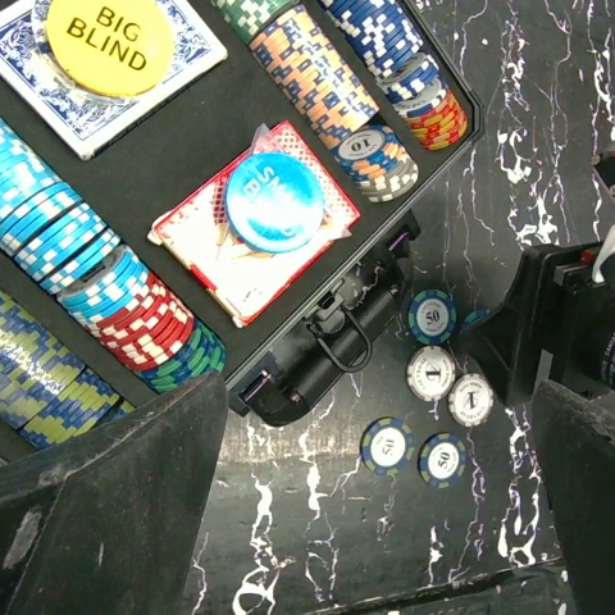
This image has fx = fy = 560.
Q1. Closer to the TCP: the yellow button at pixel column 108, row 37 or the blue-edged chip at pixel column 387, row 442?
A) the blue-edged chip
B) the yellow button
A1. B)

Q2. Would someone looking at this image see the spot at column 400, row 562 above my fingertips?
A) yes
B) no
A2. B)

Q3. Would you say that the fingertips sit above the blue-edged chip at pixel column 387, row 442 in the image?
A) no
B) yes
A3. B)

